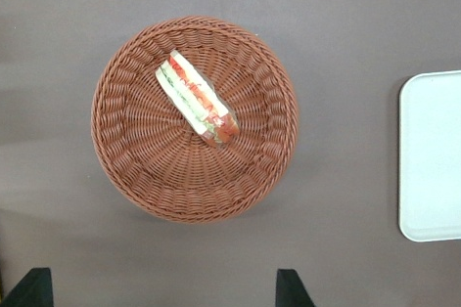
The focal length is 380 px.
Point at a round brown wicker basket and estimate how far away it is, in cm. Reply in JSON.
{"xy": [183, 179], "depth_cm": 59.5}
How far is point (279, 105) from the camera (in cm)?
53.9
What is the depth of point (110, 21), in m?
0.569
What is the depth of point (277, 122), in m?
0.552
